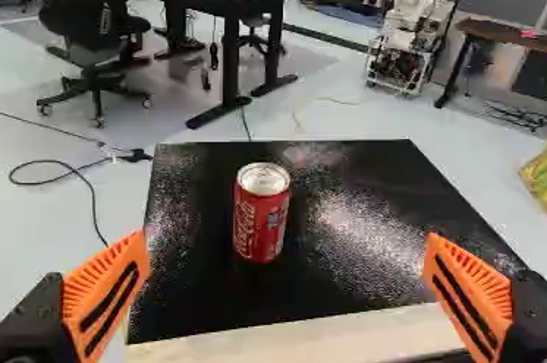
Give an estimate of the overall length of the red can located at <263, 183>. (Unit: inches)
4.5 in
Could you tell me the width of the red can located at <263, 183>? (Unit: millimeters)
56 mm
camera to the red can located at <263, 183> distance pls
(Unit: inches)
14.0 in
